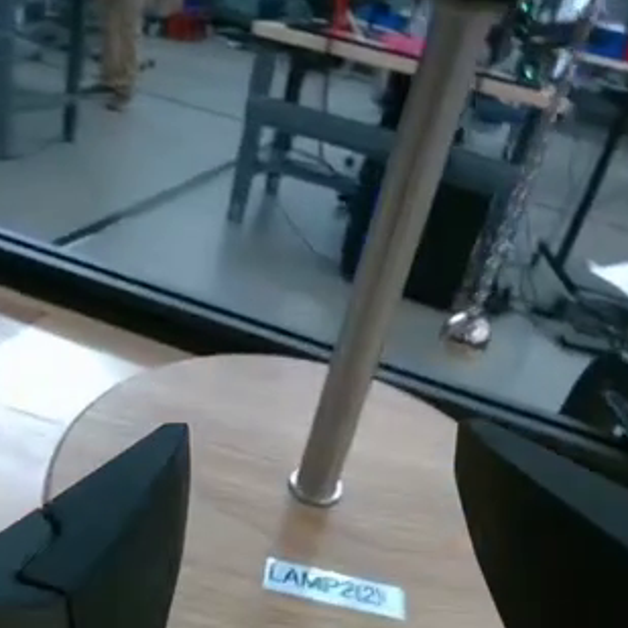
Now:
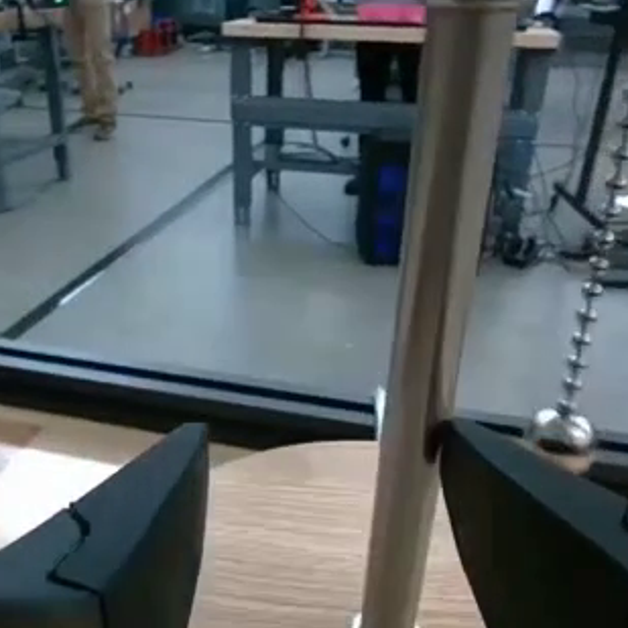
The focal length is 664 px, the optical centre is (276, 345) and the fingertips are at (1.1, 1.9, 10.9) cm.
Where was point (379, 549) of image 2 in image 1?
[319, 427]
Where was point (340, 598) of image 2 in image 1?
[283, 458]
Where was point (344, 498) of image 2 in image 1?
[296, 396]
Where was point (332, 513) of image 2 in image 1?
[285, 403]
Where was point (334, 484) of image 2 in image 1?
[290, 385]
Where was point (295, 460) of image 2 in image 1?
[262, 363]
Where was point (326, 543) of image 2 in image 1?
[277, 421]
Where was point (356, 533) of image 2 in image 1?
[302, 419]
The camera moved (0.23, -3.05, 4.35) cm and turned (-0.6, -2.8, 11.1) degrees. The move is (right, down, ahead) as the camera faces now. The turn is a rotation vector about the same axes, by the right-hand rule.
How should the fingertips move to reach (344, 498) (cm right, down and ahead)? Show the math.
Match in image 1: (296, 396)
Lens distortion: small
Without the rotation = (296, 396) rotated by (0.6, 2.8, -11.1) degrees = (337, 381)
Parallax in y = 381 - 498 = -117 px
Pixels from centre = 381 - 345 = 36 px
Depth = (focal length · move down - pixels from centre · move ahead) / parallax = (664 · (-3.05) - 36 · 4.35) / (-117) = (-2025.2 - 156.6) / (-117) = -2181.8 / (-117) = 18.6 cm
Right of the camera = (x - centre x) · depth / focal length = (344 - 276) · 18.6 / 664 = 1.9 cm
Down from the camera = (y - centre y) · depth / focal length = (498 - 345) · 18.6 / 664 = 4.3 cm
From the fingertips = (right, down, depth) - fingertips = (1.9, 4.3, 18.6) - (1.1, 1.9, 10.9) = (0.8, 2.4, 7.7) cm
If I closed now, would that point be between the fingertips? no
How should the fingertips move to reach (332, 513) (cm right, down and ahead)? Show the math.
Match in image 1: (285, 403)
Lens distortion: small
Without the rotation = (285, 403) rotated by (0.6, 2.8, -11.1) degrees = (328, 390)
Parallax in y = 390 - 513 = -123 px
Pixels from centre = 390 - 345 = 45 px
Depth = (focal length · move down - pixels from centre · move ahead) / parallax = (664 · (-3.05) - 45 · 4.35) / (-123) = (-2025.2 - 195.75) / (-123) = -2220.95 / (-123) = 18.1 cm
Right of the camera = (x - centre x) · depth / focal length = (332 - 276) · 18.1 / 664 = 1.5 cm
Down from the camera = (y - centre y) · depth / focal length = (513 - 345) · 18.1 / 664 = 4.6 cm
From the fingertips = (right, down, depth) - fingertips = (1.5, 4.6, 18.1) - (1.1, 1.9, 10.9) = (0.4, 2.7, 7.2) cm
If I closed now, would that point be between the fingertips? no
